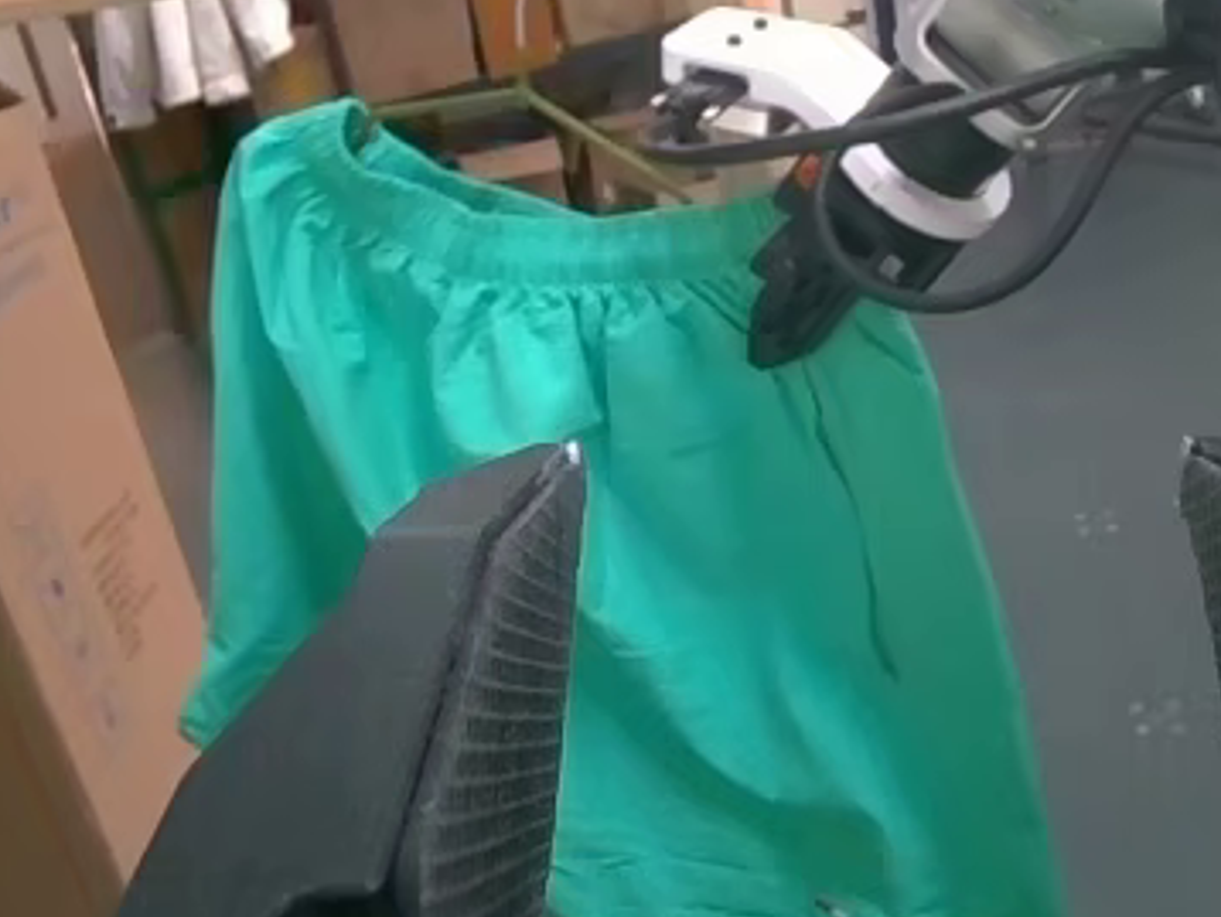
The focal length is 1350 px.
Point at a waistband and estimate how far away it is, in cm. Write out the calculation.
Pixel: (475, 226)
Edges: (302, 163), (744, 266)
Span in pixels = sqrt((744 - 302)^2 + (266 - 163)^2) = 454 px
True span: about 17.2 cm
Distance from the camera = focal length * true span / span in pixels = 1350 * 17.2 / 454 = 51.1 cm
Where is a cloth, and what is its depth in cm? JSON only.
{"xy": [799, 823], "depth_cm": 54.7}
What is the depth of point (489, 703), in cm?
7.4
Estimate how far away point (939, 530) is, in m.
0.503
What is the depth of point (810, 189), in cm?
43.4
